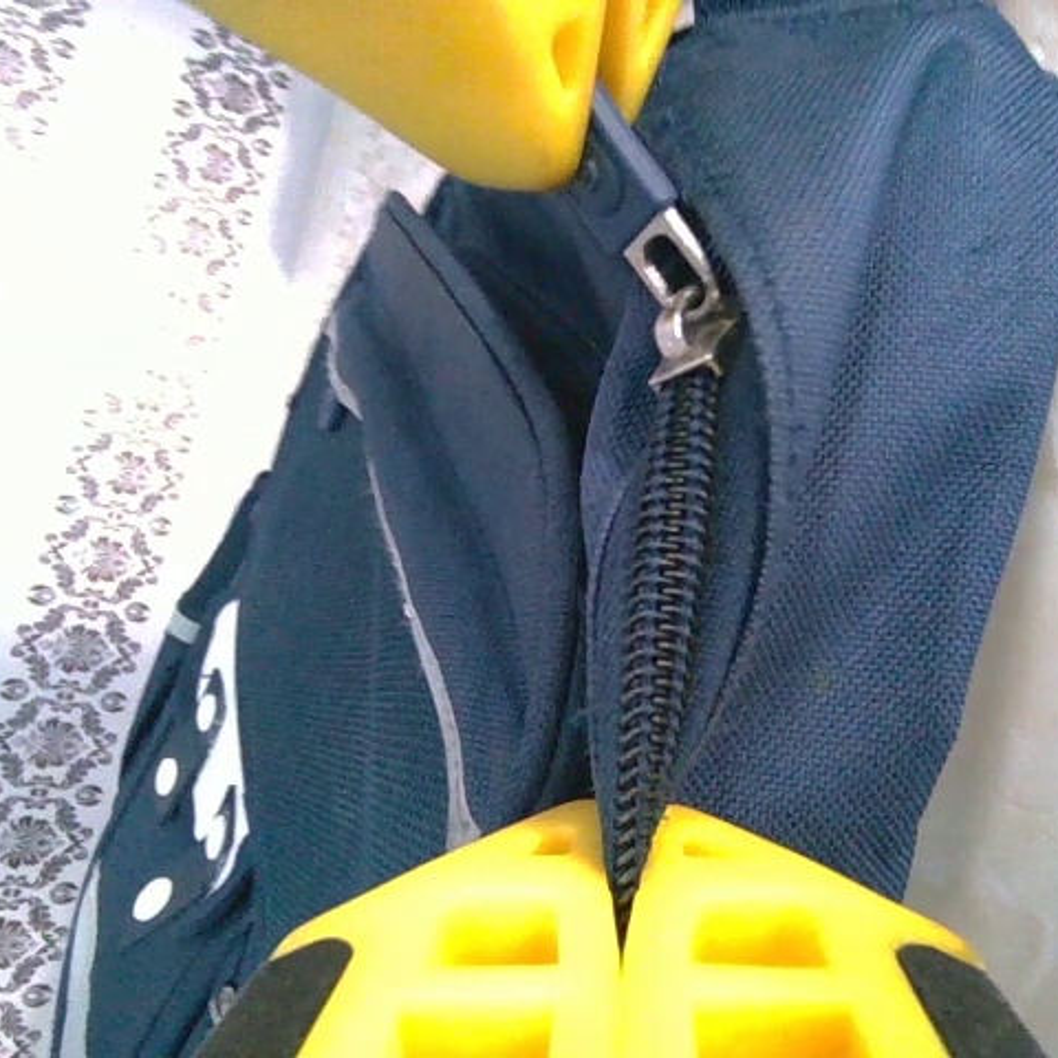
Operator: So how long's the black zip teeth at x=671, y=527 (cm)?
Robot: 5.0
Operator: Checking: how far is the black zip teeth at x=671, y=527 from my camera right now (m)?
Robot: 0.088
